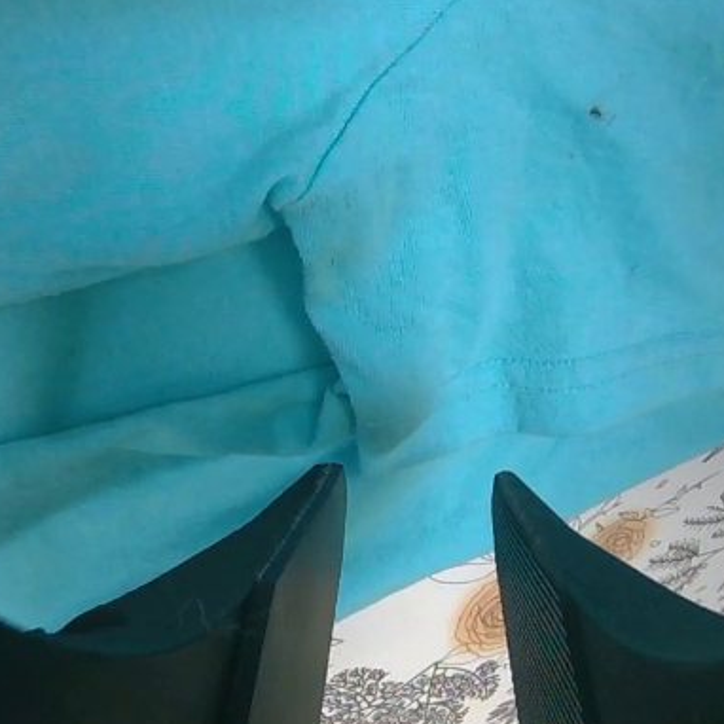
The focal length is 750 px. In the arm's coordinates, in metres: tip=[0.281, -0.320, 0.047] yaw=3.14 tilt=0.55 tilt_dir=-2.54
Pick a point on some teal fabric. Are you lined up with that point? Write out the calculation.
Teal fabric: at (209, 215)
Spot straight below the gripper: (379, 440)
Gap right in the picture: about -0.030 m
Gap up in the picture: about 0.057 m
Picture right, in the arm's axes = (cos(yaw), sin(yaw)) = (cos(3.14), sin(3.14)) = (-1.000, 0.002)
Picture up, in the arm's axes = (-sin(yaw), cos(yaw)) = (-0.002, -1.000)
Move = gap right * picture right + gap up * picture up = -0.030 * (-1.000, 0.002) + 0.057 * (-0.002, -1.000) = (0.030, -0.057) m
Goal = tip + move = (0.281, -0.320) + (0.030, -0.057) = (0.311, -0.377) m
Length of the move = sqrt(0.030^2 + (-0.057)^2) = 0.064 m
Lined up (within 0.02 m)? 0.064 >= 0.02, so no
